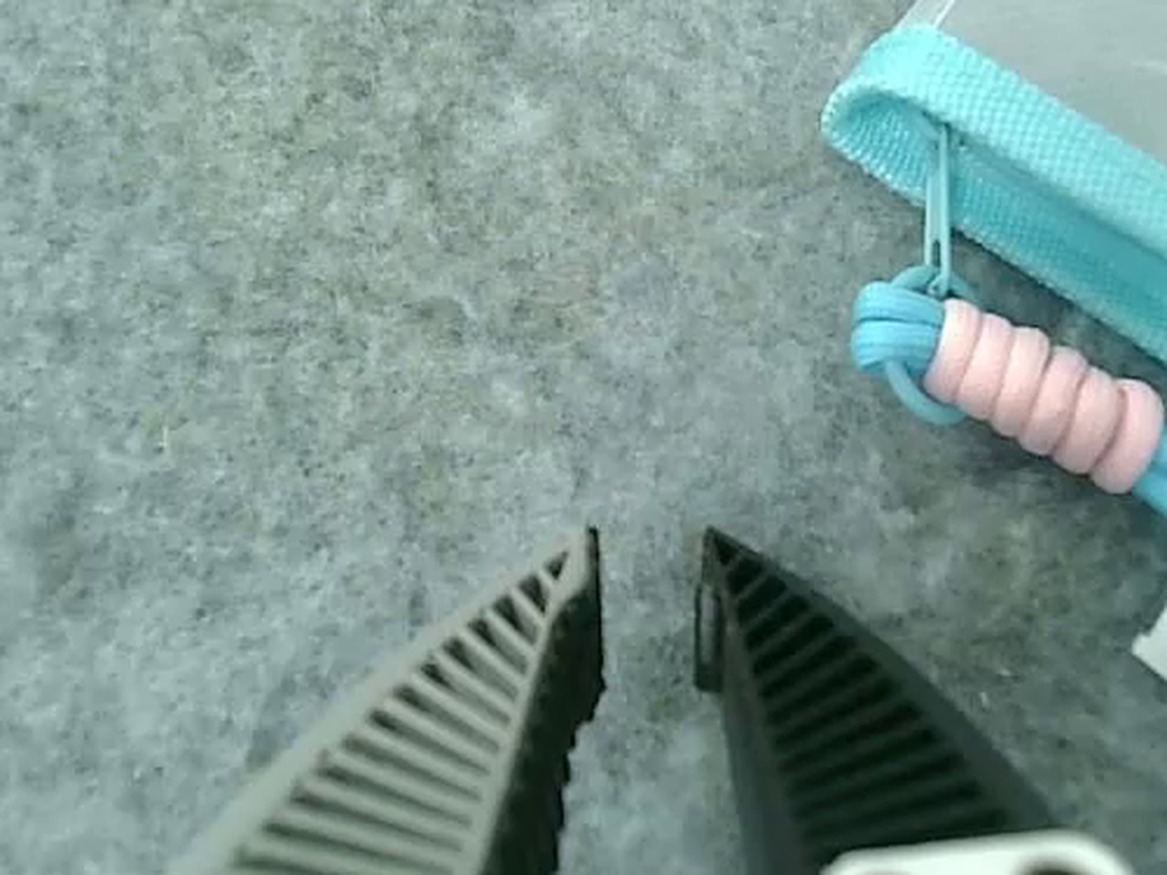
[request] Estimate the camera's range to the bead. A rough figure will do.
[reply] It's about 0.14 m away.
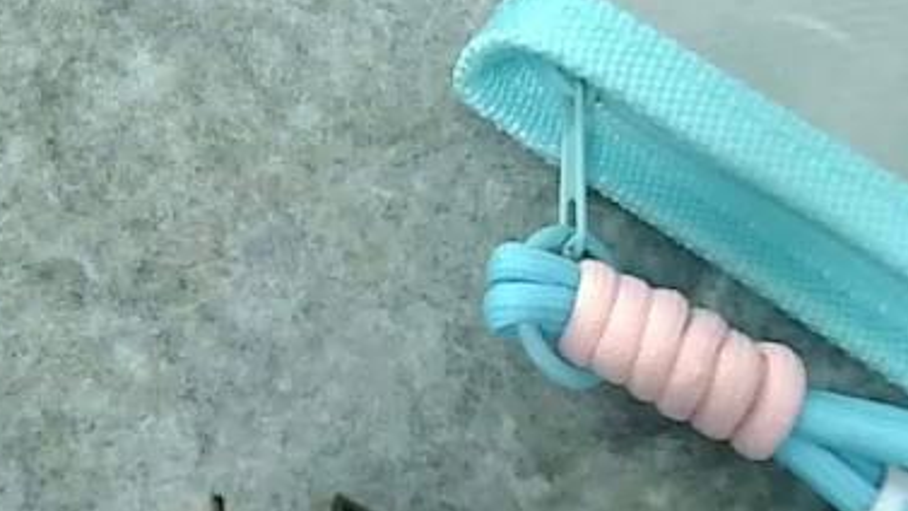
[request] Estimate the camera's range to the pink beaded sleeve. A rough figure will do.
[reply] It's about 0.14 m away.
